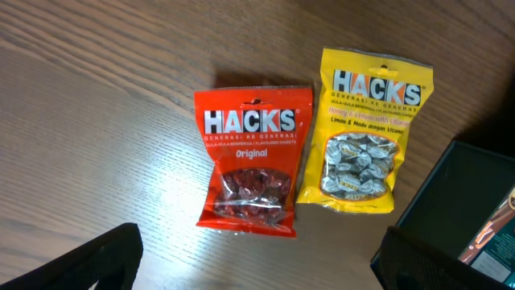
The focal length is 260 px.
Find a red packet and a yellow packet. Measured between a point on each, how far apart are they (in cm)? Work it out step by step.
Red packet: pixel (253, 120), depth ≈ 25.4 cm
Yellow packet: pixel (376, 92), depth ≈ 25.4 cm
Gap in the image plane ≈ 12.3 cm
Depth gap = 25.4 - 25.4 = 0.0 cm
Total distance = √(gap in the image plane² + depth gap²) = √(12.3² + 0.0²) = 12.3 cm
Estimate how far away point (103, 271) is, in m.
0.07
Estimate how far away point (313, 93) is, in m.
0.27
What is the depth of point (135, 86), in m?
0.27
